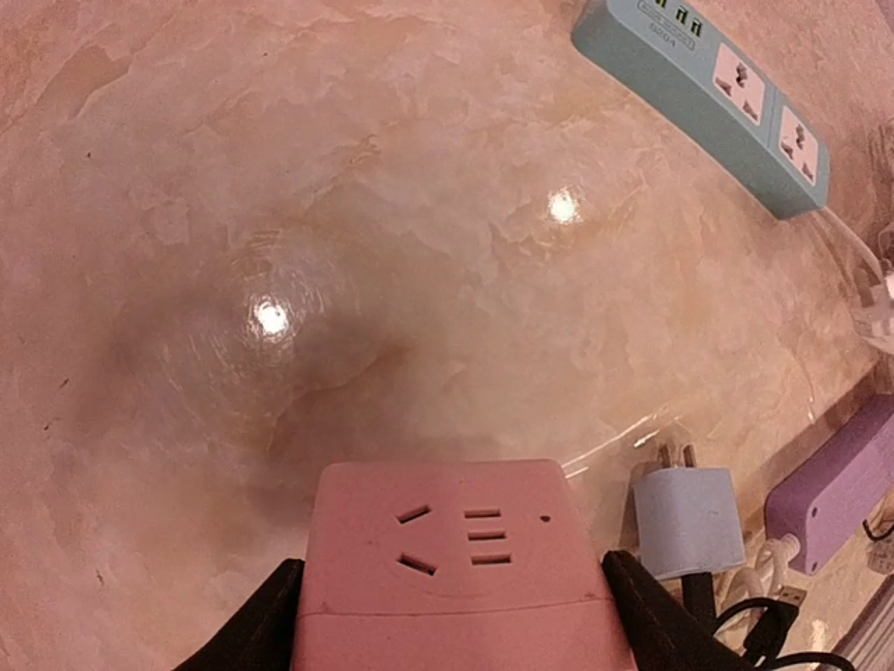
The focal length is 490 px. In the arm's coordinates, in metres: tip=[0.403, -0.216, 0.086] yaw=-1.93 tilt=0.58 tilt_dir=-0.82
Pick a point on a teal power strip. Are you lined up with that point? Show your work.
Teal power strip: at (660, 48)
Where the gripper would land: (454, 580)
Offset right in the image ≈ 0.111 m
Offset up in the image ≈ 0.177 m
Image right, in the arm's axes = (cos(yaw), sin(yaw)) = (cos(-1.93), sin(-1.93)) = (-0.352, -0.936)
Image up, in the arm's axes = (-sin(yaw), cos(yaw)) = (0.936, -0.352)
Move = offset right · image right + offset up · image up = 0.111 · (-0.352, -0.936) + 0.177 · (0.936, -0.352) = (0.127, -0.166) m
New position = tip + move = (0.403, -0.216) + (0.127, -0.166) = (0.530, -0.382) m
Distance to move = √(0.127² + (-0.166)²) = 0.209 m
Lined up (within 0.02 m)? 0.209 ≥ 0.02, so no
